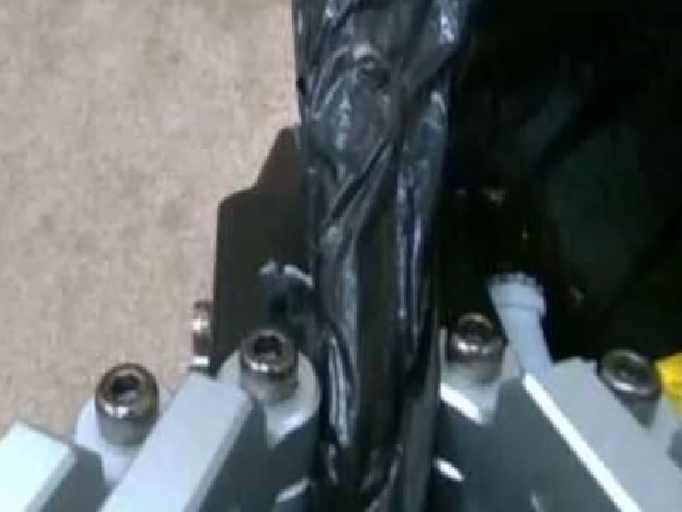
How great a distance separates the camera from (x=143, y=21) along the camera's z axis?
0.59m

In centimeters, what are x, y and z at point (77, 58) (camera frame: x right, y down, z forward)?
(-23.0, -12.9, 56.5)

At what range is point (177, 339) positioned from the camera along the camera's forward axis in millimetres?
451

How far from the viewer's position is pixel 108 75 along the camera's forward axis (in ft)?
1.83

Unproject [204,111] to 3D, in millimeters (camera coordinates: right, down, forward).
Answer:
(-111, -89, 546)

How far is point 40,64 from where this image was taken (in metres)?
0.56

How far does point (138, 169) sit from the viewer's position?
0.52m

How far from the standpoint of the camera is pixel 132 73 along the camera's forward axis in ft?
1.84

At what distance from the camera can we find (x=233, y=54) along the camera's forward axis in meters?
0.57

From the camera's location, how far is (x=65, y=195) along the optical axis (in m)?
0.50

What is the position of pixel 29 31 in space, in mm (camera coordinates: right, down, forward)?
(-281, -152, 576)

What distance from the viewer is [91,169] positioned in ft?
1.68
